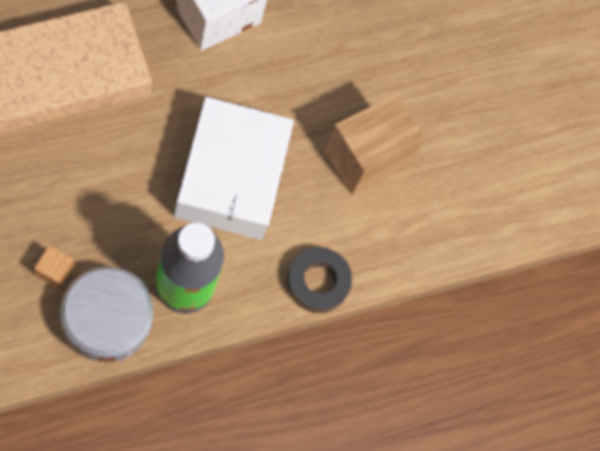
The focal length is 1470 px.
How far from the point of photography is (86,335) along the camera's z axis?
134.8cm

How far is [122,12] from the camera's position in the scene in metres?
1.457

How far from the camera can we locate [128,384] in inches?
88.81

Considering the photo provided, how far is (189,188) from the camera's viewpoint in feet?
4.568

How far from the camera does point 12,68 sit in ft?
4.663

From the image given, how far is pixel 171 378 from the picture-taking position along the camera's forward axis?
226.8 centimetres

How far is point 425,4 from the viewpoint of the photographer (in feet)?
5.068

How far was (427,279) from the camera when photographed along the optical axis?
145.0 centimetres

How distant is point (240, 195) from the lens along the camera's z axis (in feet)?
4.585

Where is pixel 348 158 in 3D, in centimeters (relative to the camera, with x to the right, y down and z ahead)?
(4.7, -6.5, 142.3)

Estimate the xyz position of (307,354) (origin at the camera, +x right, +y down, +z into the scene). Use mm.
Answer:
(11, 201, 2311)
